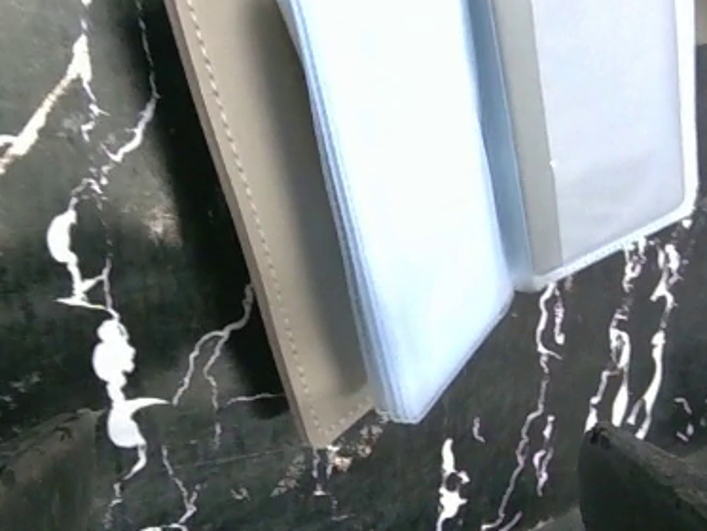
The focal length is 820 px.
Prompt: Can you tell if the spot at pixel (685, 448) is more than 200 mm away from the camera?
Response: Yes.

Prompt: Please tell me the depth of the spot at pixel (143, 530) as seen from the camera. Tell me briefly.
Response: Estimated at 177 mm.

Prompt: what is distance of the spot at pixel (334, 8) to the camera
Tell me briefly.
Response: Close to 147 mm.

